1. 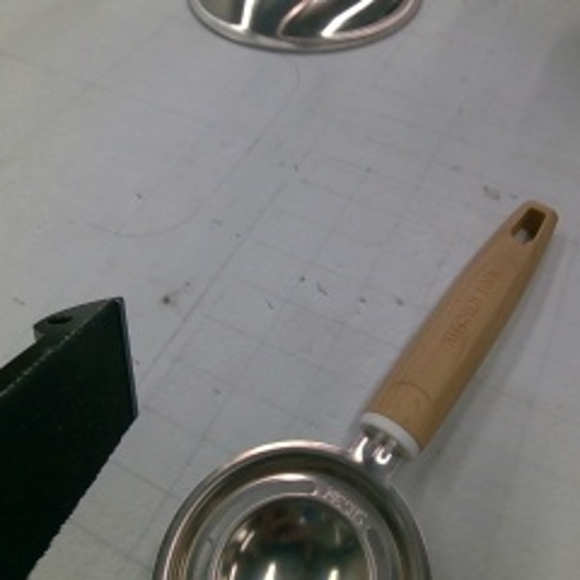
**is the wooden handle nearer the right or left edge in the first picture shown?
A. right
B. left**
A

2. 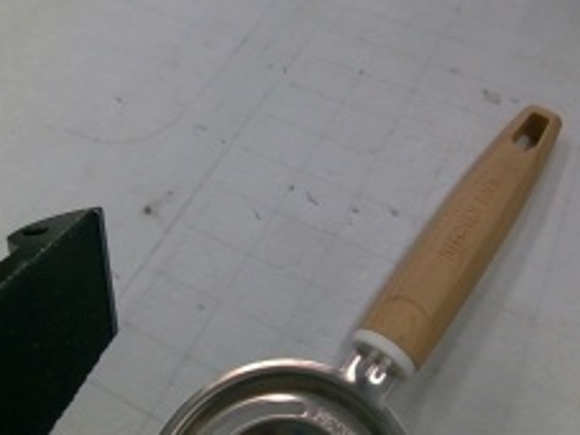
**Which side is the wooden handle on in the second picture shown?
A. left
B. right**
B

